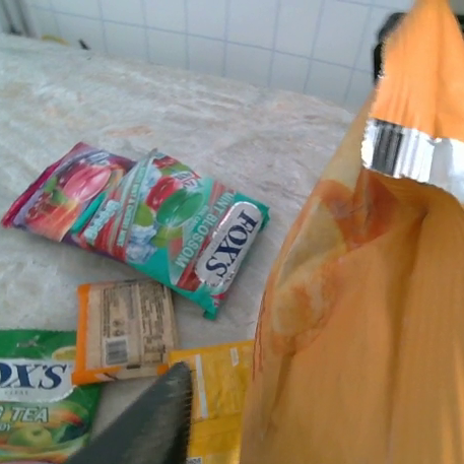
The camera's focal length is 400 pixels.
The estimated depth of the yellow packet seen at <212, 400> from the camera is 27.5 cm.
From the yellow packet seen at <212, 400> to the pink packet seen at <58, 188> it is 25.1 cm.
Width-wise, the glossy teal packet seen at <185, 228> comes in at 13.8 cm.
The Euclidean distance from the green packet seen at <6, 395> to the small orange bar seen at <123, 330> measures 8.6 cm.
From the image, the width of the small orange bar seen at <123, 330> is estimated at 7.5 cm.
